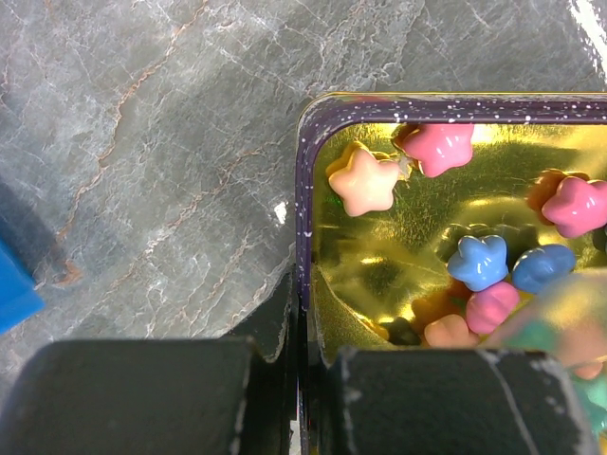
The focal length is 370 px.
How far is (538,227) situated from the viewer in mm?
158

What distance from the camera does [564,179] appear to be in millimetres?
148

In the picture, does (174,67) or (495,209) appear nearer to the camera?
(495,209)

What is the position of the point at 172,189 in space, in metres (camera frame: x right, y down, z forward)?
(-0.072, -0.021, 0.195)

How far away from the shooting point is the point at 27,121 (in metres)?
0.190

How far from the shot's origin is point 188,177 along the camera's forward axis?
193mm

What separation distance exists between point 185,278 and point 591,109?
191 millimetres

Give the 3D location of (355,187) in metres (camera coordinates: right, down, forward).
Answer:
(0.017, -0.015, 0.136)

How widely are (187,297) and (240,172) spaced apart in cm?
7.8

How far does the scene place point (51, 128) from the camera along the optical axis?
19.0 cm

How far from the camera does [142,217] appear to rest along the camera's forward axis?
20.0 cm

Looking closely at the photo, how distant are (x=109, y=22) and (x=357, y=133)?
0.136 m

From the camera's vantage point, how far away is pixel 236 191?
194 millimetres

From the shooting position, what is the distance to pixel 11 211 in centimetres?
20.3

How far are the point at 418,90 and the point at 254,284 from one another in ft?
0.430

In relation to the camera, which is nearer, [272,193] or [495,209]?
[495,209]

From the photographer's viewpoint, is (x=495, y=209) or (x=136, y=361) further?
(x=495, y=209)

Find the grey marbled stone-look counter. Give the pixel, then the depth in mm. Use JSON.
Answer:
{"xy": [142, 142], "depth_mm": 189}
